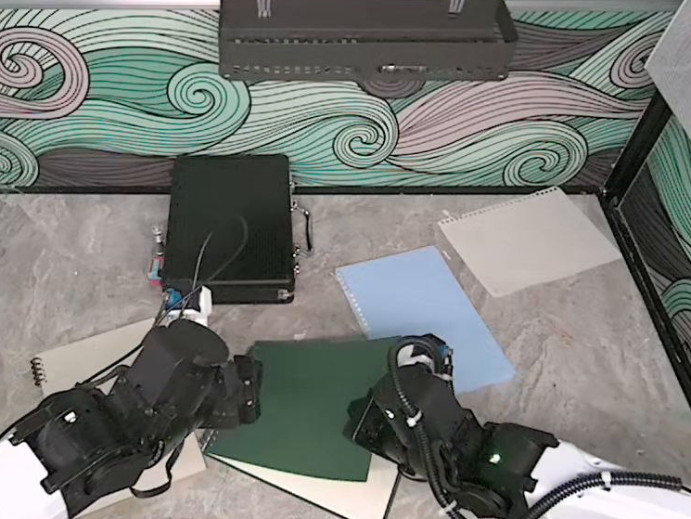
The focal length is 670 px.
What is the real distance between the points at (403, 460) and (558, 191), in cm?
75.7
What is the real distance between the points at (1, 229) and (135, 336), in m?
0.347
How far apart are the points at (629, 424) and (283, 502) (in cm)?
50.0
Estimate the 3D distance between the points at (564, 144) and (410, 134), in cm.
28.8
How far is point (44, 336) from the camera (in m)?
1.040
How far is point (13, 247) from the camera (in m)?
1.157
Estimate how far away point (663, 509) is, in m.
0.492
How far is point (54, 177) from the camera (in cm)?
127.0
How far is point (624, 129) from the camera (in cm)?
117.6
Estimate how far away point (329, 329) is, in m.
1.047
